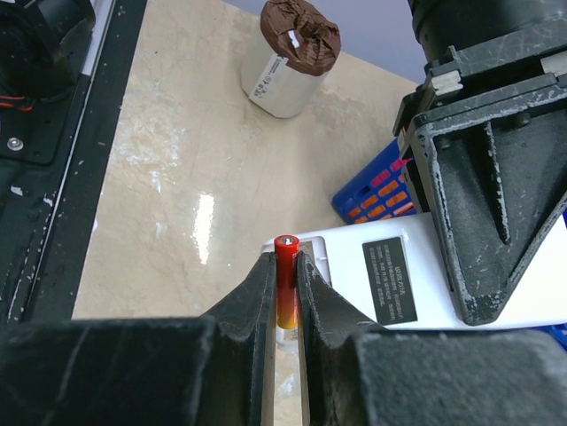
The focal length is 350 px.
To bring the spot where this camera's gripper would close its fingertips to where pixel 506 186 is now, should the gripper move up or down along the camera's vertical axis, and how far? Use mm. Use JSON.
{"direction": "up", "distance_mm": 30}

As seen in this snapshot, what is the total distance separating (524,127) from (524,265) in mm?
53

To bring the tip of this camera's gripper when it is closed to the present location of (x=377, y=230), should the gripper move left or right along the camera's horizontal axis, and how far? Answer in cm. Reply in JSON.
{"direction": "right", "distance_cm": 4.0}

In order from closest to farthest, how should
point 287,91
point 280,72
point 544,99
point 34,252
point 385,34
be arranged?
point 544,99 < point 34,252 < point 280,72 < point 287,91 < point 385,34

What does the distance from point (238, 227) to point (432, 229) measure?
0.326 m

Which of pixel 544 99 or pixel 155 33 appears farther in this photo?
pixel 155 33

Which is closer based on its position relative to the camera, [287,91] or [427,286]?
[427,286]

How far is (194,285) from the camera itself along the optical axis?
0.404 metres

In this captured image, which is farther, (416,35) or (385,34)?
(385,34)

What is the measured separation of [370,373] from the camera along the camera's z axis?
31 mm

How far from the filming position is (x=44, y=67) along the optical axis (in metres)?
0.315

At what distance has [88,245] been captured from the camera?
0.372 m

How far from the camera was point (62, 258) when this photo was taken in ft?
1.169

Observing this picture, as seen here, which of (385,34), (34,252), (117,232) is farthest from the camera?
(385,34)

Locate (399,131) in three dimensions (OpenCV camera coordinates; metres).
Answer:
(0.054, -0.043, 0.173)

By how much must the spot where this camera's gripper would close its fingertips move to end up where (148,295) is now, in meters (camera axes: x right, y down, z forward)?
(-0.154, 0.066, 0.230)

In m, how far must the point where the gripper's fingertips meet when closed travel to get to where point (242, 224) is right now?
0.311

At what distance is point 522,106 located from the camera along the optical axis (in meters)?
0.122

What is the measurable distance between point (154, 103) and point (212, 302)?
0.876 feet

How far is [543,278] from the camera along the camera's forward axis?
0.140 metres

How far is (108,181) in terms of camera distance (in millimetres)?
398

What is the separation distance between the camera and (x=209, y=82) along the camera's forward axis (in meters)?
0.501

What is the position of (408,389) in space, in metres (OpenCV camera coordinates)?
(0.010, 0.015, 0.030)

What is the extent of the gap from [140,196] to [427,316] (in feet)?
1.175

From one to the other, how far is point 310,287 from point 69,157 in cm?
40.0

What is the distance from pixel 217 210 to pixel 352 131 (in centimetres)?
28.5

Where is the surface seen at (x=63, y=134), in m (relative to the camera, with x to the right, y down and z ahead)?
(-0.256, -0.095, 0.389)
